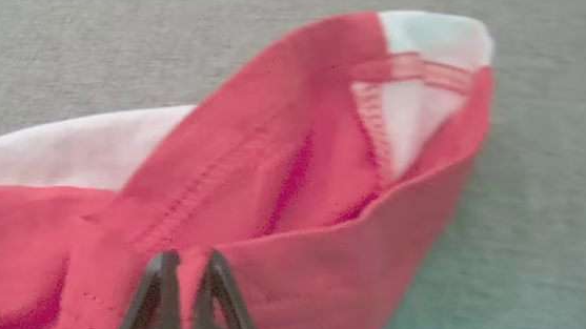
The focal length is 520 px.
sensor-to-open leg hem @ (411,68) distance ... 15 cm
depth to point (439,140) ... 14 cm
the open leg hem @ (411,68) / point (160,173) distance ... 7 cm
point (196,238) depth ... 12 cm
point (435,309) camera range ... 12 cm
